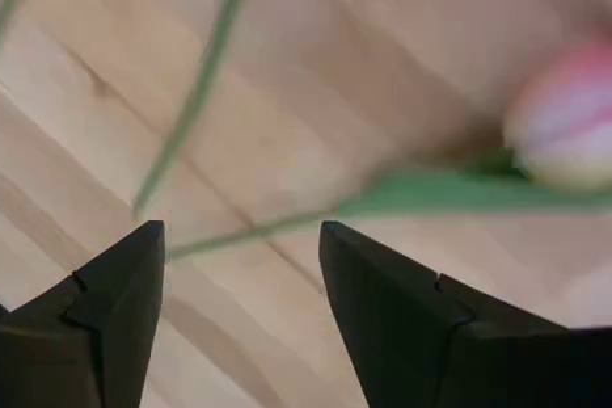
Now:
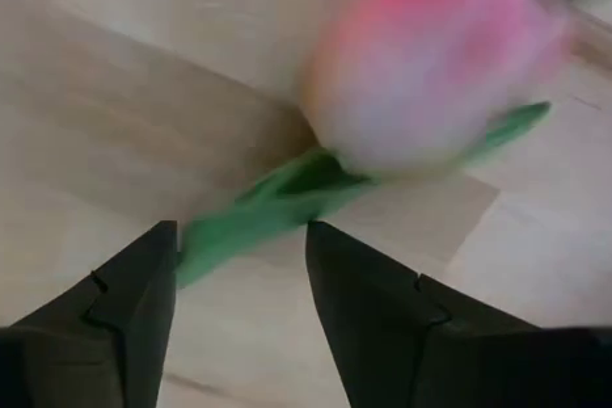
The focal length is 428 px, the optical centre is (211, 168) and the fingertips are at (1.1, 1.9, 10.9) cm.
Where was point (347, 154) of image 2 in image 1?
[521, 151]
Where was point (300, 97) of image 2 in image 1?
[504, 106]
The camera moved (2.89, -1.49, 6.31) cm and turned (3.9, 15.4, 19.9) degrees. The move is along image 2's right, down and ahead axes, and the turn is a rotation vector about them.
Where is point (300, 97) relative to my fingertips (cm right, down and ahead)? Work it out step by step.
Same point in image 1: (504, 106)
Lens distortion: too large to triangulate
Estimated depth ≈ 9.8 cm
Right of the camera = (x - centre x) × depth / focal length = (300 - 211) × 9.8 / 428 = 2.0 cm
Down from the camera = (y - centre y) × depth / focal length = (97 - 168) × 9.8 / 428 = -1.6 cm
Offset = (right, down, depth) - fingertips = (2.0, -1.6, 9.8) - (1.1, 1.9, 10.9) = (0.9, -3.5, -1.1) cm
Between the fingers? no
